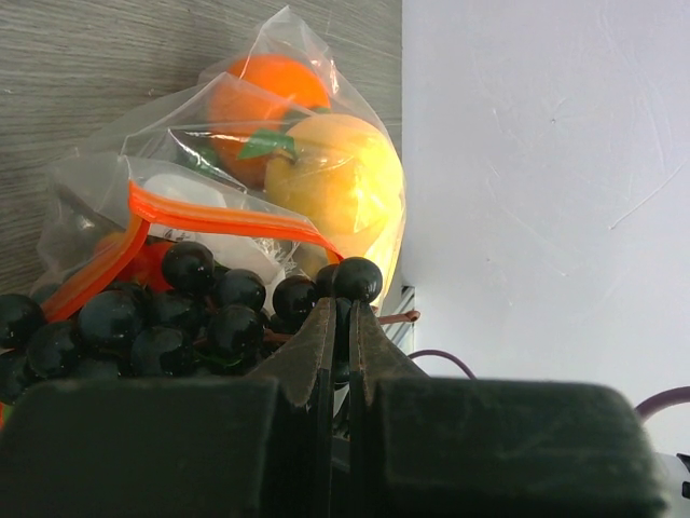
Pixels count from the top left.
(1) Next: the surface at (444, 91) or the surface at (154, 341), which is closer to the camera? Use a full sentence.
Solution: Comparing the surface at (444, 91) and the surface at (154, 341), the smaller distance from the camera belongs to the surface at (154, 341).
(2) The surface at (425, 337) or the surface at (57, 249): which one is nearer the camera? Use a full sentence.
Solution: Of the surface at (425, 337) and the surface at (57, 249), the shallower in depth is the surface at (57, 249).
(3) Which is more close to camera, the surface at (256, 283) or the surface at (583, 256)? Use a full sentence.
Solution: Checking the surface at (256, 283) against the surface at (583, 256), the one with less depth is the surface at (256, 283).
(4) The surface at (599, 236) is how far from the camera? Use a full sentence.
Solution: The surface at (599, 236) lies at roughly 63.7 centimeters from the camera.
